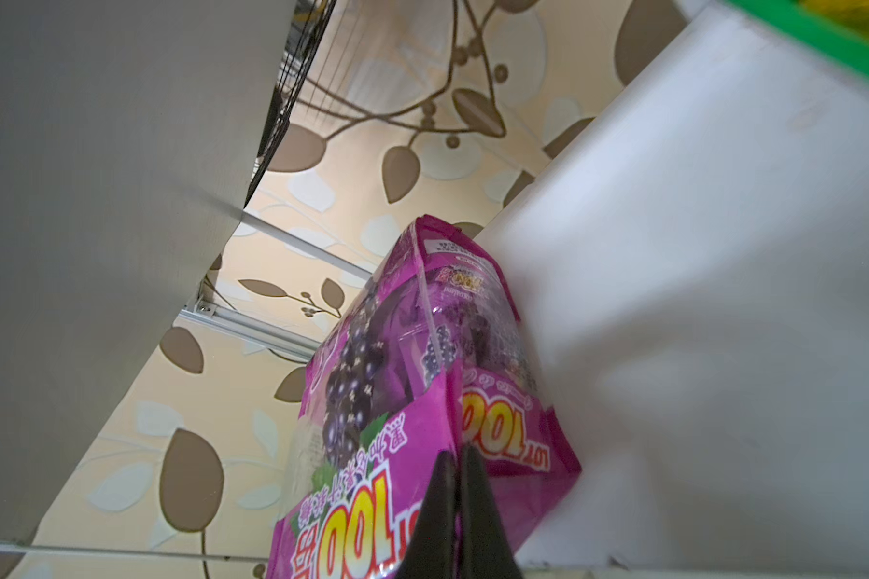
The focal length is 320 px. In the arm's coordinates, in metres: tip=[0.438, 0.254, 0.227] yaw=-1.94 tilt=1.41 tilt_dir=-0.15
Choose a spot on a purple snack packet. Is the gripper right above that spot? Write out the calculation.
Purple snack packet: pixel (422, 382)
Where the gripper would land: (527, 486)
Gap right in the image ≈ -0.010 m
Gap up in the image ≈ 0.027 m
Image right, in the arm's axes = (cos(yaw), sin(yaw)) = (cos(-1.94), sin(-1.94)) = (-0.361, -0.933)
Image up, in the arm's axes = (-sin(yaw), cos(yaw)) = (0.933, -0.361)
Move = gap right · image right + gap up · image up = -0.010 · (-0.361, -0.933) + 0.027 · (0.933, -0.361) = (0.029, 0.000) m
Goal = tip + move = (0.438, 0.254) + (0.029, 0.000) = (0.467, 0.254) m
Length of the move = √(0.029² + 0.000²) = 0.029 m
Lined up (within 0.02 m)? 0.029 ≥ 0.02, so no
